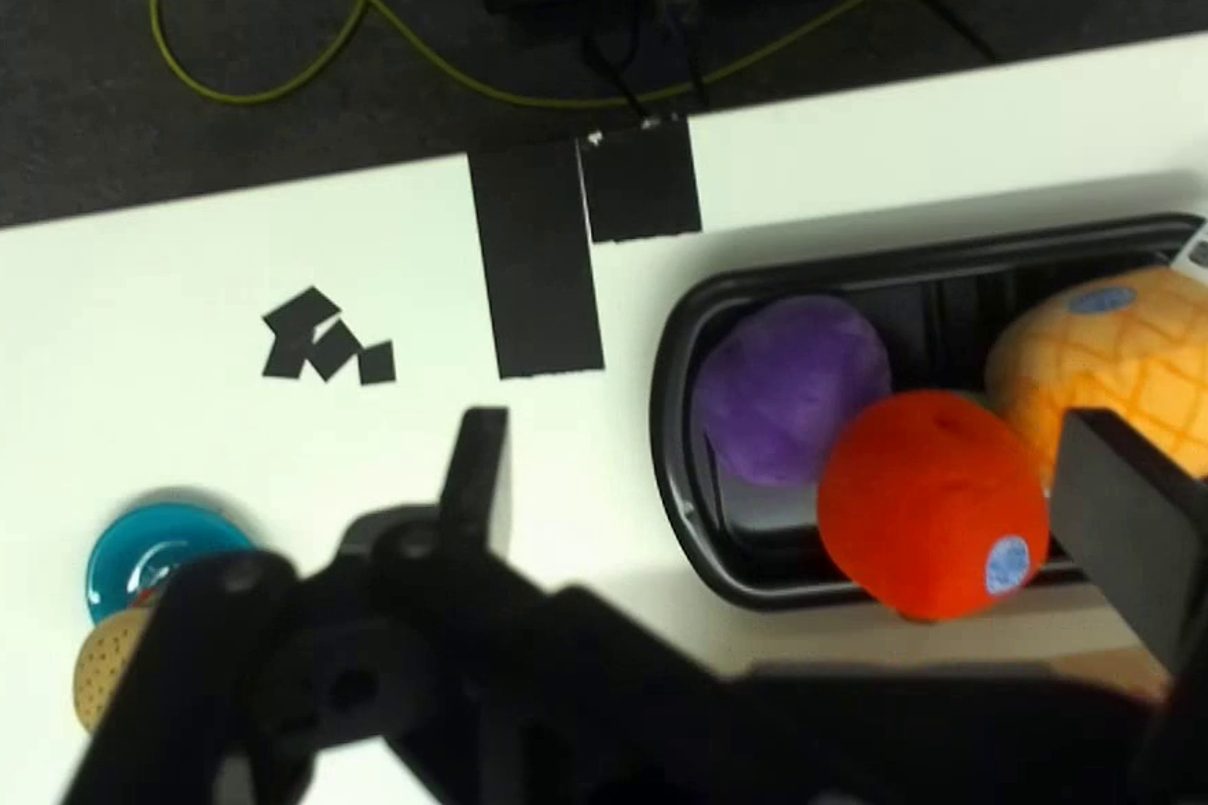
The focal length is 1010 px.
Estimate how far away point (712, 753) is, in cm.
7.6
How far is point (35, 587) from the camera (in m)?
0.523
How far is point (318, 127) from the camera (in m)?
1.292
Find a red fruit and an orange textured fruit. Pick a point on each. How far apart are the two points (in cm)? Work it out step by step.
Red fruit: pixel (928, 503), depth ≈ 34.0 cm
Orange textured fruit: pixel (1139, 366), depth ≈ 35.4 cm
Difference in the image plane ≈ 9.1 cm
Depth difference = 35.4 - 34.0 = 1.4 cm
Straight-line distance = sqrt(difference in the image plane^2 + depth difference^2) = sqrt(9.1^2 + 1.4^2) = 9.2 cm
